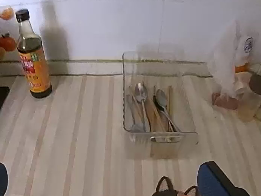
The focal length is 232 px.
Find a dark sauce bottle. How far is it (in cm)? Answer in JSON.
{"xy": [33, 56], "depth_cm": 51.4}
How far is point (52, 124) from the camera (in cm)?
54.5
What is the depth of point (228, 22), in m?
0.533
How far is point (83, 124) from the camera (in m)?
0.543
